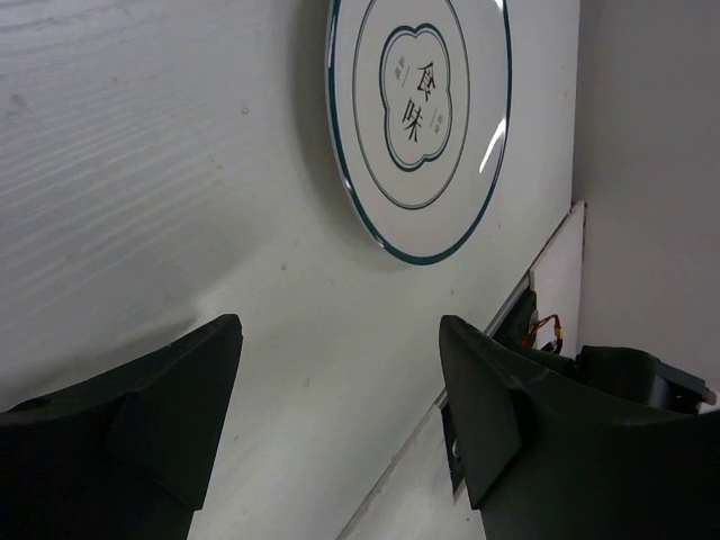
gripper advance to level with the white plate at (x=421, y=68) (m) ... 0.151
lateral move to align with the white plate (m) ... 0.037 right
